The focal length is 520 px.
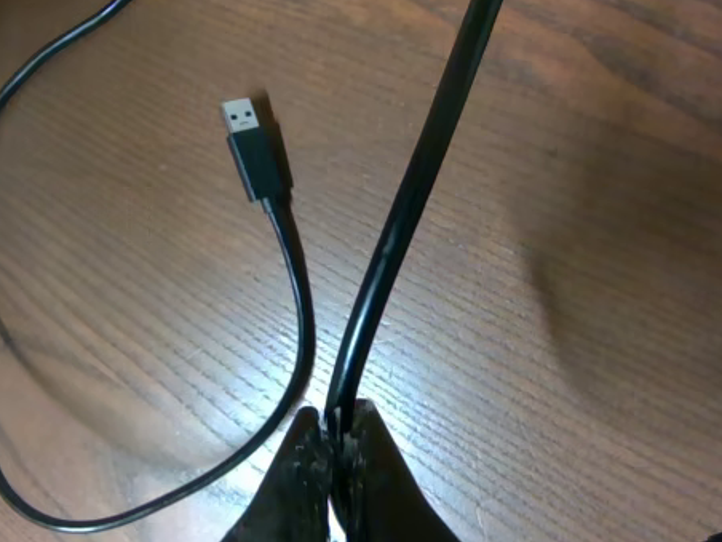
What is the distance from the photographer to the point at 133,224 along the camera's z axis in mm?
221

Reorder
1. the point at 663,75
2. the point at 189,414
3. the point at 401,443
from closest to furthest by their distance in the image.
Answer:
the point at 663,75
the point at 401,443
the point at 189,414

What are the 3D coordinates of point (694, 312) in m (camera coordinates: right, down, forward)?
(0.103, 0.013, 0.169)

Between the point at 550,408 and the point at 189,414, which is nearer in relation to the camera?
the point at 550,408

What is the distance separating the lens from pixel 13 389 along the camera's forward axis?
24.1 centimetres

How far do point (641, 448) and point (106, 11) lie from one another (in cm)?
27.0

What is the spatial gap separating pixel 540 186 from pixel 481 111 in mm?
33

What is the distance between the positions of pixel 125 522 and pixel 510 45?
0.251 meters

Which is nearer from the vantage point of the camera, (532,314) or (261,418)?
(532,314)

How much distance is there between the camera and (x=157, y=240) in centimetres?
21.8

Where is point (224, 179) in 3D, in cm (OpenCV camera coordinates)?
(-5.6, -3.7, 20.9)

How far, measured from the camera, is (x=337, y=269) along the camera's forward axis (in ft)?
0.649

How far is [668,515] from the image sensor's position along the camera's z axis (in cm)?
17.2

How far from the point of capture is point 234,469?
211 mm

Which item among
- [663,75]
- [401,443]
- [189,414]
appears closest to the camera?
[663,75]

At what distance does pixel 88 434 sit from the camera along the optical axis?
0.230m

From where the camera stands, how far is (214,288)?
21.1cm

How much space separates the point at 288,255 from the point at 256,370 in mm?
49

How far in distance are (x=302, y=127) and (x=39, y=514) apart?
22.2 centimetres

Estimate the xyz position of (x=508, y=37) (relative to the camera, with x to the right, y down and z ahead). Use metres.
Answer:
(0.050, -0.080, 0.180)

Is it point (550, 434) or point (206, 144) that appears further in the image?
point (206, 144)

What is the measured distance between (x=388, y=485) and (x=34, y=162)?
24.4 cm

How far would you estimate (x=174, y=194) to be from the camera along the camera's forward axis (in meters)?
0.215
